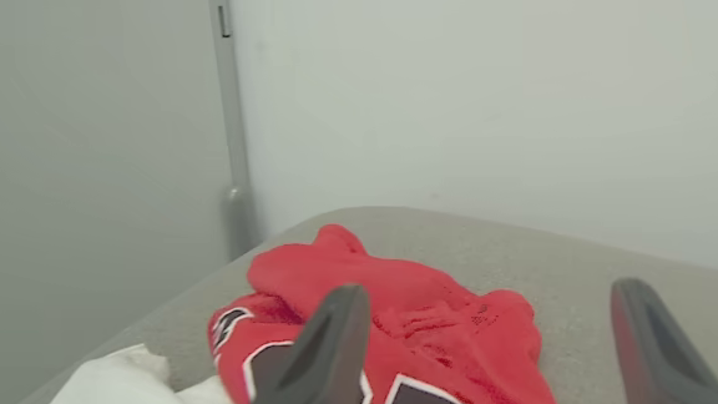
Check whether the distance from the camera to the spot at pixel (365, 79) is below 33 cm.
no
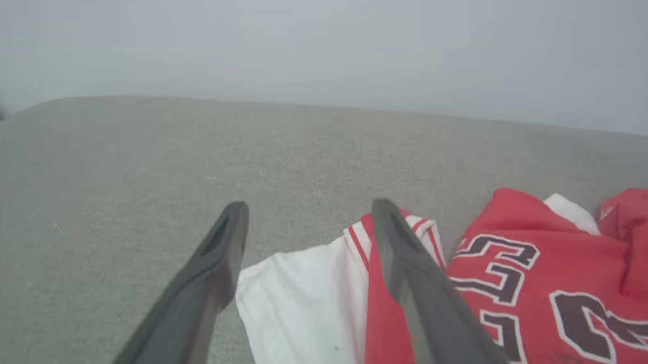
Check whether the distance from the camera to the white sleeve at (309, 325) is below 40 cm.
yes
